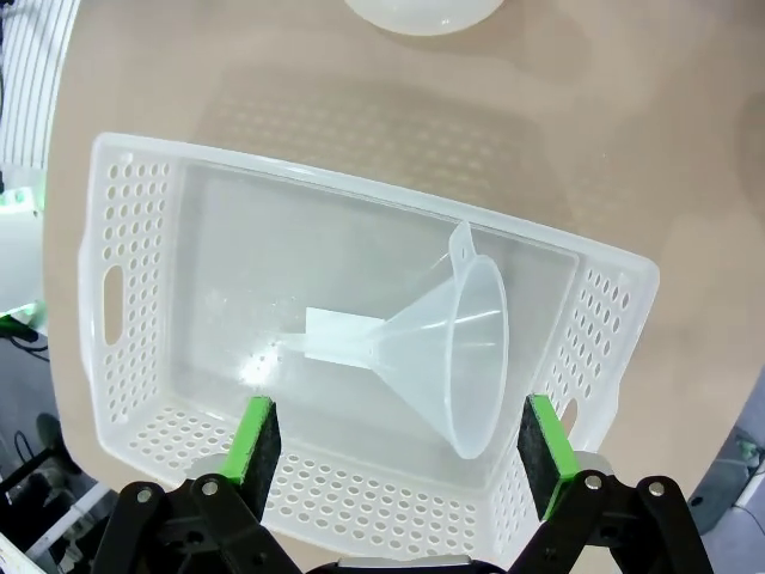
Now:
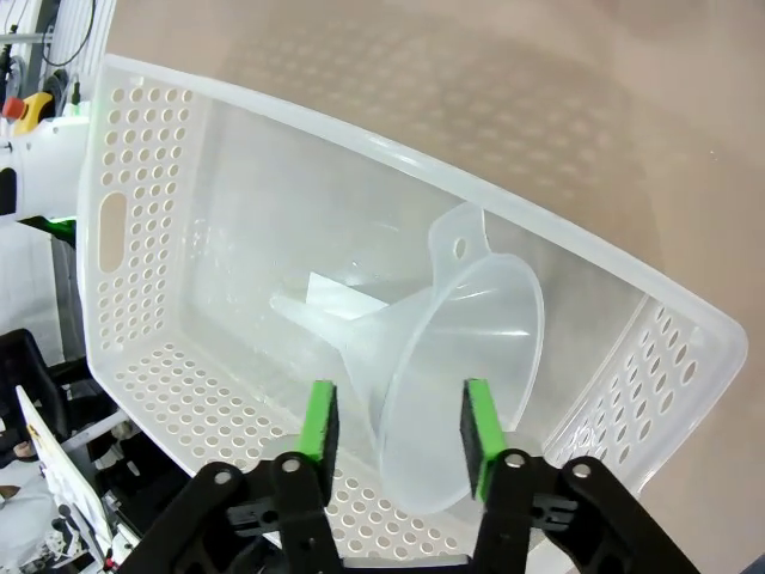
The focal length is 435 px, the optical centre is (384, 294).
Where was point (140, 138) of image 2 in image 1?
[131, 211]
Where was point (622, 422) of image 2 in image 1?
[586, 353]
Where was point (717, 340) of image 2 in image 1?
[638, 273]
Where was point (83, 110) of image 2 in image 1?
[8, 199]
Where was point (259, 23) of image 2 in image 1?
[227, 98]
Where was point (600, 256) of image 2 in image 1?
[555, 238]
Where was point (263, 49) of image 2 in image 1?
[234, 122]
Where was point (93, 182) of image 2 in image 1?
[96, 257]
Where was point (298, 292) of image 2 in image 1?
[295, 328]
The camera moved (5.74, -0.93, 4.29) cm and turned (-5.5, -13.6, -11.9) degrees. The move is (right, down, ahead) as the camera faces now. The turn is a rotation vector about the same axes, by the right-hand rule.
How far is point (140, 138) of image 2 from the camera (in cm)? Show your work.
Match in image 1: (131, 211)
Lens distortion: too large to triangulate
Estimated depth ≈ 20.7 cm
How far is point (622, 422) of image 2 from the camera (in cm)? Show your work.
Match in image 1: (586, 353)
Lens distortion: too large to triangulate
Estimated depth ≈ 14.0 cm
